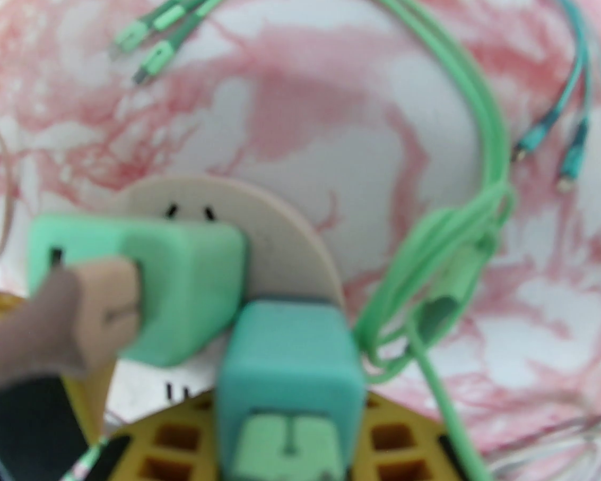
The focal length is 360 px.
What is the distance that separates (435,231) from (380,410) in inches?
2.17

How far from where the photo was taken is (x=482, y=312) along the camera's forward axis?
0.424ft

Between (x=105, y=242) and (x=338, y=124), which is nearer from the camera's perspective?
(x=105, y=242)

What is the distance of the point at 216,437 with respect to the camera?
65 mm

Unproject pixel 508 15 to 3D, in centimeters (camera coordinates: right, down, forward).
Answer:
(10.0, -10.5, 11.6)

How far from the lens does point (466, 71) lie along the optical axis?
119 millimetres

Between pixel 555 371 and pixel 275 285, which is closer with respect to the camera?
pixel 275 285

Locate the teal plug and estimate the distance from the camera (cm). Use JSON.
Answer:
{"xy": [286, 370], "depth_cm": 5.8}

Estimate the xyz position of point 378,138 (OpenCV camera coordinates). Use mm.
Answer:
(29, -37, 125)

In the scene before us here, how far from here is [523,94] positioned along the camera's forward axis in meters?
0.120

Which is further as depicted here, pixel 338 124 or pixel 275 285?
pixel 338 124

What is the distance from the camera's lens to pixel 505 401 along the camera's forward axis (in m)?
0.133

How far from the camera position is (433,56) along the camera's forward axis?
0.394 feet

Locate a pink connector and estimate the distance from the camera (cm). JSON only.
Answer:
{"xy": [106, 307], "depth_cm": 5.3}

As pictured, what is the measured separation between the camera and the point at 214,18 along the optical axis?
0.401 feet

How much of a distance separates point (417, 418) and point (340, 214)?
0.257 ft

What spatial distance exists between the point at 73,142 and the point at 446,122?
0.158 meters

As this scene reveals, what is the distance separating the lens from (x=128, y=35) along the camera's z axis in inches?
4.69

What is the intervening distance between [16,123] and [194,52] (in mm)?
107
